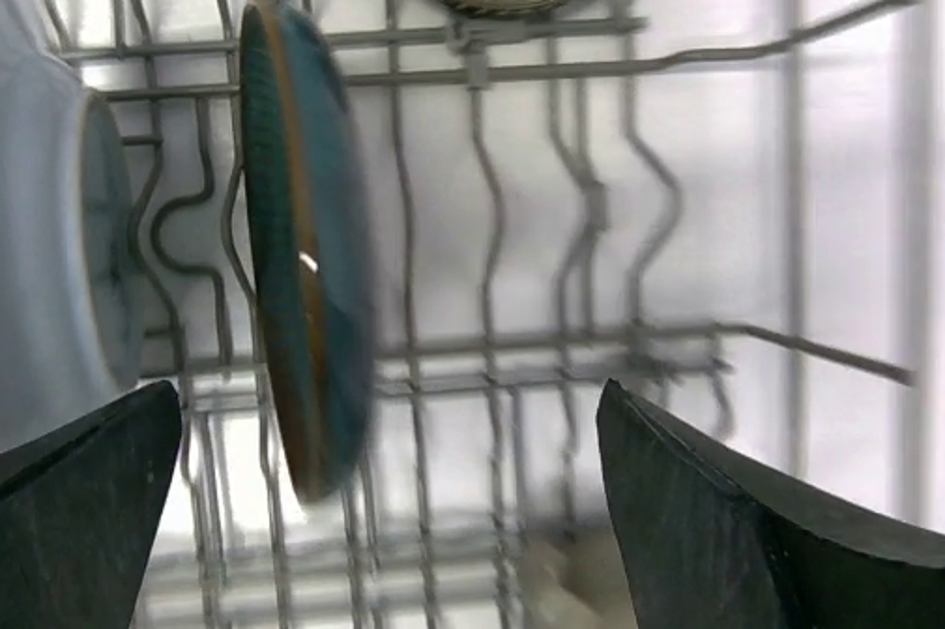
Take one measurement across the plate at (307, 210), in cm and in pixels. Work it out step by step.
Real size ≈ 11.0 cm
Edges: (286, 5), (336, 491)
Size in pixels = sqrt((336 - 286)^2 + (491 - 5)^2) = 489 px
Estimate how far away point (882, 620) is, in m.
0.058
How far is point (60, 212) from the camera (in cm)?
15.8
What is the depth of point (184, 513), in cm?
28.0
